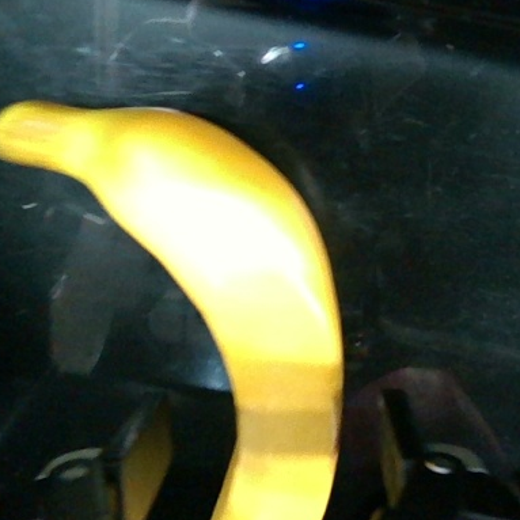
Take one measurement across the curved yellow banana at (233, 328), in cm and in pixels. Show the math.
True size: about 12.8 cm
Endpoints: (110, 109), (329, 497)
Apparent size = sqrt((329 - 110)^2 + (497 - 109)^2) = 446 px
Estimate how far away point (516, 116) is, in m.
0.148
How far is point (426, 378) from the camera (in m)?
0.184
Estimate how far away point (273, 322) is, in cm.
13.9
